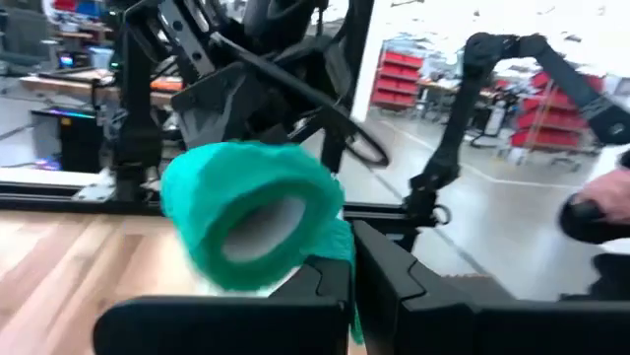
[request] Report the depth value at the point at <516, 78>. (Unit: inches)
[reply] 162.2 inches
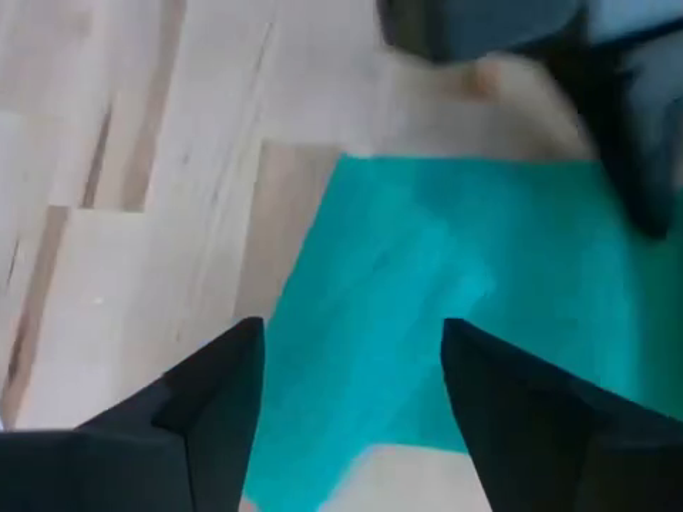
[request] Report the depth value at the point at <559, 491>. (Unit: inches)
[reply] 2.6 inches
